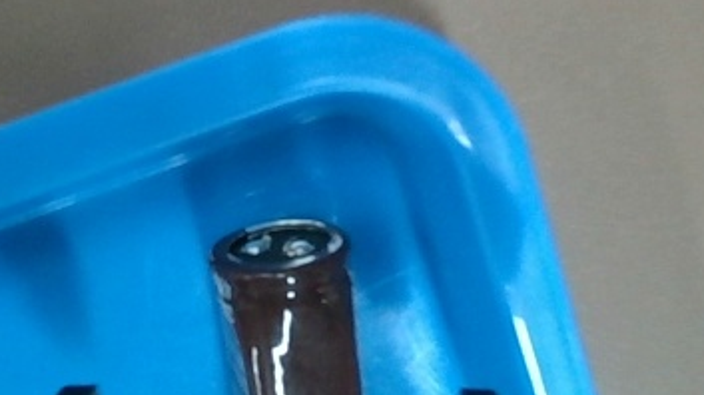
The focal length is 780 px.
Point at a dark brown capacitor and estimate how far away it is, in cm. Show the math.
Location: (290, 390)
Endpoints: (246, 381), (359, 370)
Apparent size = sqrt((359 - 246)^2 + (381 - 370)^2) = 114 px
Physical size: about 2.4 cm
Depth = focal length * physical size / apparent size = 780 * 2.4 / 114 = 16.4 cm
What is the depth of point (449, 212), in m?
0.158
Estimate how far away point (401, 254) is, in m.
0.178
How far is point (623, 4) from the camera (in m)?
0.170
